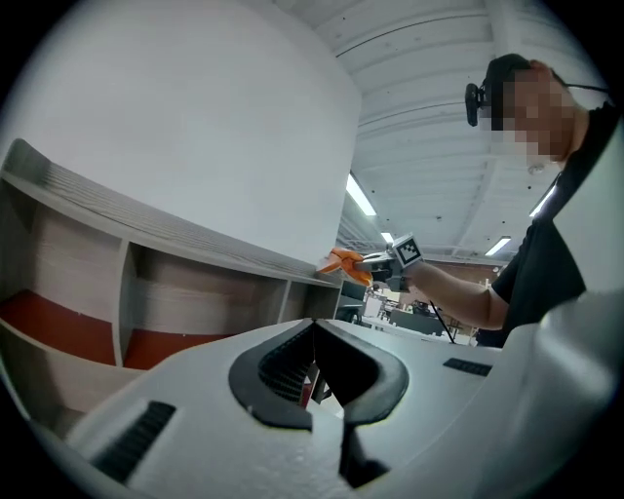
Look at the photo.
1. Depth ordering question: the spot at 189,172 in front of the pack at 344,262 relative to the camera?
Yes
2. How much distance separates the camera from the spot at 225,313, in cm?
34.6cm
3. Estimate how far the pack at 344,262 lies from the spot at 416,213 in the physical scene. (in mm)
3099mm
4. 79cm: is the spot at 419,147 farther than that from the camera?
Yes
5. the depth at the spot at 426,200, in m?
2.144m
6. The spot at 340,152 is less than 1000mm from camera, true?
Yes
